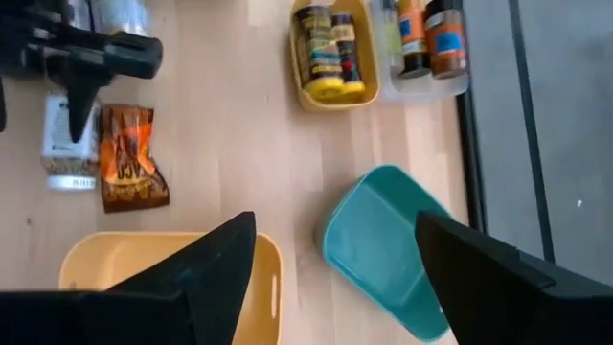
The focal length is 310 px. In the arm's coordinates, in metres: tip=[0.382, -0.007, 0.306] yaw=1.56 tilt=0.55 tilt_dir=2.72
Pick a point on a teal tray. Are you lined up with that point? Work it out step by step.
Teal tray: at (380, 251)
Spot straight below the gripper: (258, 219)
Offset right in the picture ≈ 0.180 m
Offset up in the picture ≈ -0.046 m
Picture right, in the arm's axes = (cos(yaw), sin(yaw)) = (cos(1.56), sin(1.56)) = (0.011, 1.000)
Picture up, in the arm's axes = (-sin(yaw), cos(yaw)) = (-1.000, 0.011)
Move = offset right × picture right + offset up × picture up = 0.180 × (0.011, 1.000) + (-0.046) × (-1.000, 0.011) = (0.048, 0.179) m
Target = tip + move = (0.382, -0.007) + (0.048, 0.179) = (0.430, 0.172) m
Length of the move = √(0.048² + 0.179²) = 0.185 m
Lined up (within 0.02 m)? 0.185 ≥ 0.02, so no
